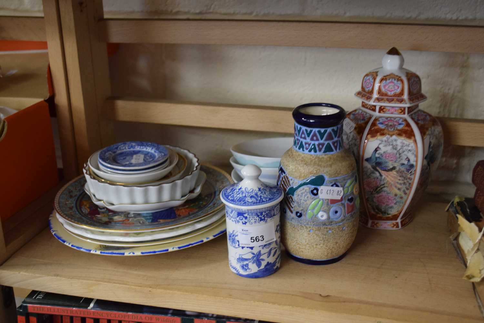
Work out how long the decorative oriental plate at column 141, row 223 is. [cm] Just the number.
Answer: 24.4
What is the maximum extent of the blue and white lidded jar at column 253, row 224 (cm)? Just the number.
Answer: 15.1
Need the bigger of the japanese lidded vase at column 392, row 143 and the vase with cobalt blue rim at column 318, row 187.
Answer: japanese lidded vase
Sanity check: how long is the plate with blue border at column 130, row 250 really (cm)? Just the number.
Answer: 24.2
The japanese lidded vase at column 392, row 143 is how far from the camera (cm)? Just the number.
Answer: 104.9
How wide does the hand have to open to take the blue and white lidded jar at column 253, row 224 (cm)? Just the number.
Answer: 7.0
